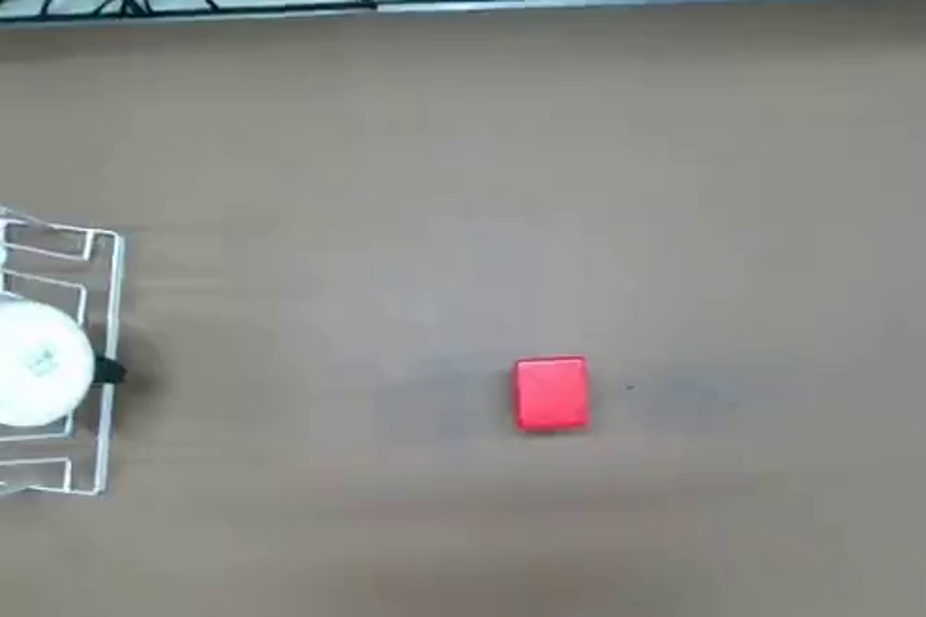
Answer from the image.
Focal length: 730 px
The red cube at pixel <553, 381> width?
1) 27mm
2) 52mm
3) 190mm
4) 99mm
2
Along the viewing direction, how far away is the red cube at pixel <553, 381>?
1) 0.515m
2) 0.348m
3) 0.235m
1
